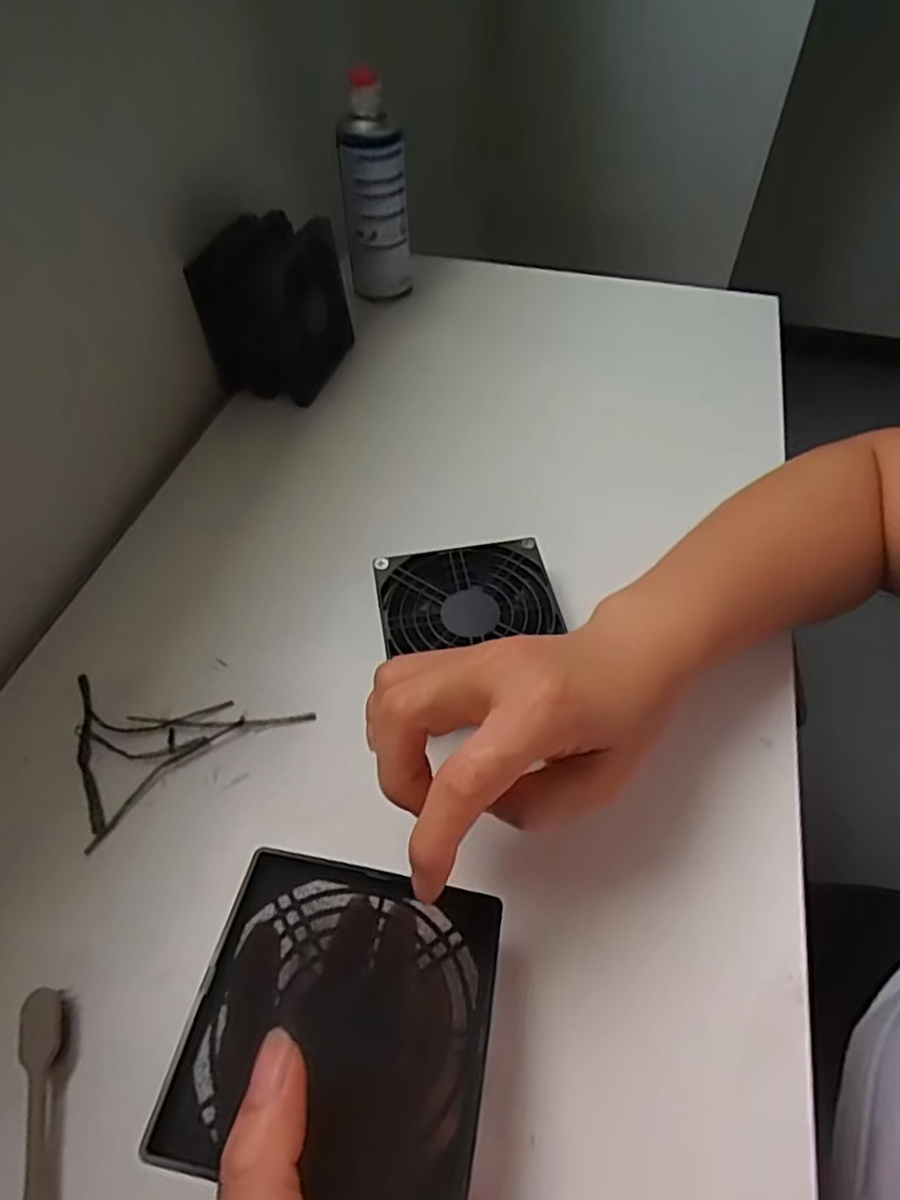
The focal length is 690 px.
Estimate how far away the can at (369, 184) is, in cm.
55.1
